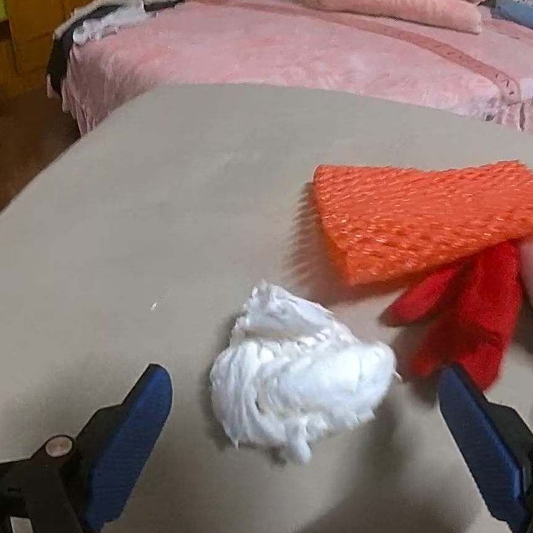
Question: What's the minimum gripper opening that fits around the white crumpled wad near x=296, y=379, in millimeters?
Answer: It measures about 55 millimeters.

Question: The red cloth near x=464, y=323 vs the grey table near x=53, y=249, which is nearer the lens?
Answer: The red cloth is in front.

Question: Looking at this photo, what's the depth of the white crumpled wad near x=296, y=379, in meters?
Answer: Estimated at 0.116 meters.

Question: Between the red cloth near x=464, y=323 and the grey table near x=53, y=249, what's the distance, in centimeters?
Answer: I get 21.9 centimeters.

